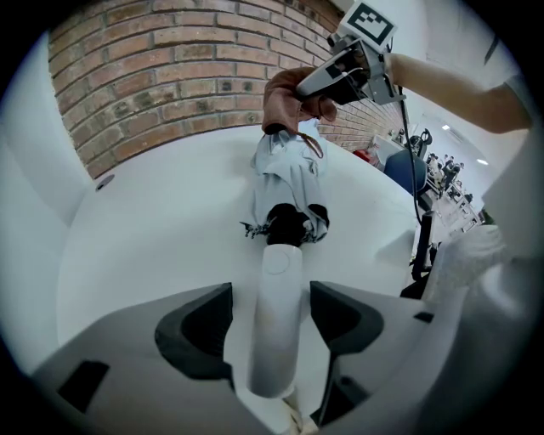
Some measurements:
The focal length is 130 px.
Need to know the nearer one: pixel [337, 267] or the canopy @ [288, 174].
canopy @ [288, 174]

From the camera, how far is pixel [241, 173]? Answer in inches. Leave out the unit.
8.7

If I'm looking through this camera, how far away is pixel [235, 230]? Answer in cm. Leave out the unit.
14.6

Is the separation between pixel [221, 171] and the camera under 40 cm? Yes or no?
Yes.

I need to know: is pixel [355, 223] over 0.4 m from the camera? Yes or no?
No.

